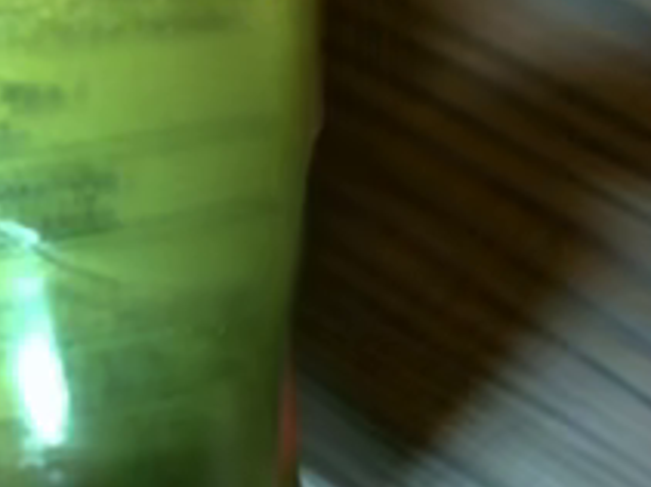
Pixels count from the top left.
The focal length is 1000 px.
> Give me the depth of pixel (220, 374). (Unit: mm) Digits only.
69
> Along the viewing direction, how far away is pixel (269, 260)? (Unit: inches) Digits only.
2.8
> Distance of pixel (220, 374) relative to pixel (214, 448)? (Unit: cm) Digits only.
0.5
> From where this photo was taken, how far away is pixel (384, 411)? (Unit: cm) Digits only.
13.6
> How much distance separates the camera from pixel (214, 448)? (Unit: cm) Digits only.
6.9
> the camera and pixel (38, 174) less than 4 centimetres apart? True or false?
false
